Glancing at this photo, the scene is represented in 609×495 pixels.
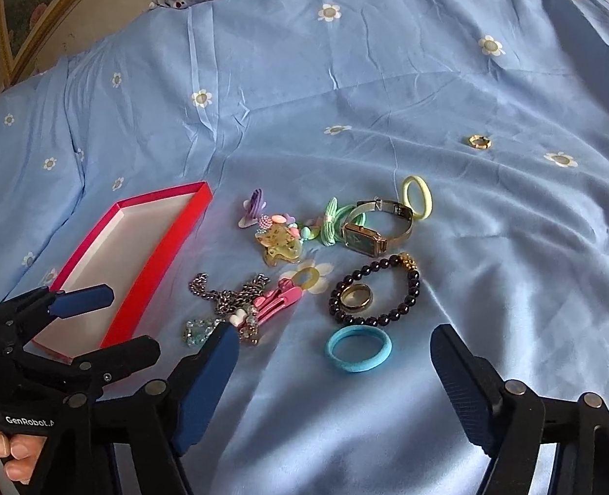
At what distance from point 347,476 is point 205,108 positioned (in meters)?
0.659

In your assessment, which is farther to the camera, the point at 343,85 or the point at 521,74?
the point at 343,85

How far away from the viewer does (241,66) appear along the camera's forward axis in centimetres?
55.4

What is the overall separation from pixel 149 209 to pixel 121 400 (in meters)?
0.447

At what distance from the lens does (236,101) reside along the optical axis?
0.570m

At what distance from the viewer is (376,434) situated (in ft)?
0.409

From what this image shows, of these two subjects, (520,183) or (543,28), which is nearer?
(520,183)

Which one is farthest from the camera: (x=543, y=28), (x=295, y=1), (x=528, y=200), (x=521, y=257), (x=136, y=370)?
(x=295, y=1)

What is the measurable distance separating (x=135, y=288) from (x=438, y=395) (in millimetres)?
276

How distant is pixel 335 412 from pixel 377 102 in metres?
0.475

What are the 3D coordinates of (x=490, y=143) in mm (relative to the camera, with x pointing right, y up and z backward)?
(229, 131, -308)

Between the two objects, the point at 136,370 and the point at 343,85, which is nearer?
the point at 136,370

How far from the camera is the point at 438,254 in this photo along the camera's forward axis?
212 mm

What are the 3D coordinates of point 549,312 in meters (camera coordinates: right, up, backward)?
(0.151, -0.042, -0.137)

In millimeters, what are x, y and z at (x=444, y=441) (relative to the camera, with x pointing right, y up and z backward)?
(63, -91, -107)

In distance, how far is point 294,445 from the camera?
0.419 ft

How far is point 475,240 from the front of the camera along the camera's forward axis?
0.210 metres

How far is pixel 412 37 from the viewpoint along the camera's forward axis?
0.435 metres

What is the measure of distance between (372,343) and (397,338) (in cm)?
1.5

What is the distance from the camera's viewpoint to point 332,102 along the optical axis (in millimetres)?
505

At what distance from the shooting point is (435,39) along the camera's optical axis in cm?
41.8

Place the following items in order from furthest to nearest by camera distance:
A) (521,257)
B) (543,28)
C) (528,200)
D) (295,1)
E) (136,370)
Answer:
(295,1) → (543,28) → (528,200) → (521,257) → (136,370)

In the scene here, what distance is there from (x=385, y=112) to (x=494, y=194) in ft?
0.898
